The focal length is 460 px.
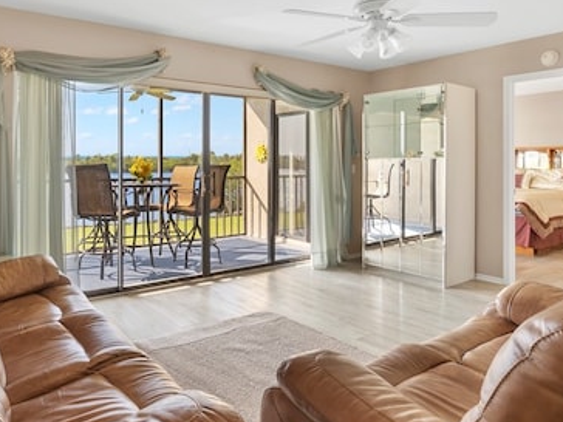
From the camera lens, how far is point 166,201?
17.3ft

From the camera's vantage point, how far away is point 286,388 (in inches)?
51.8

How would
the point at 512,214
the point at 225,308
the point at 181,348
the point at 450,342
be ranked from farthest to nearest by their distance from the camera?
the point at 512,214 → the point at 225,308 → the point at 181,348 → the point at 450,342

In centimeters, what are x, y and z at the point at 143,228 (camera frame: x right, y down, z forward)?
(-164, 19, 533)

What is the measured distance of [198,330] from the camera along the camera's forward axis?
3.35 m

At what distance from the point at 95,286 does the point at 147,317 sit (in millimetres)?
872

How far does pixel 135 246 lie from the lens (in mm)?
4792

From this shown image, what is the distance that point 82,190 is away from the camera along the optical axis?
3873 mm

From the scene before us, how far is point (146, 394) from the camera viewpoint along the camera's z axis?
4.79 ft

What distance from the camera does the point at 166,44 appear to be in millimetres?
4140

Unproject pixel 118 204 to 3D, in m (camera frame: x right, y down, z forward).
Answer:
(-1.53, -0.06, 4.19)

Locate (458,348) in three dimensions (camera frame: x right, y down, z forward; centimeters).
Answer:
(69, 53, 195)

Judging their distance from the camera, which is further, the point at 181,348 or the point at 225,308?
the point at 225,308

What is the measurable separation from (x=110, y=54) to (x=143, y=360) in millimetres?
3032

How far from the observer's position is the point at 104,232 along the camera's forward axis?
13.7ft

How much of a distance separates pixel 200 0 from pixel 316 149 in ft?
8.12

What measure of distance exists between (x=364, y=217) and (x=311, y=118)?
1.33 m

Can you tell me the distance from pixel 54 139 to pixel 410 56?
384 cm

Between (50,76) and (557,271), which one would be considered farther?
(557,271)

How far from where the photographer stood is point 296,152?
5.93 metres

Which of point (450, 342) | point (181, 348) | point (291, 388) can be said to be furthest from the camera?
point (181, 348)

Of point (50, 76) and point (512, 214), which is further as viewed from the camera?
point (512, 214)

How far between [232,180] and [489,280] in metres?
3.28
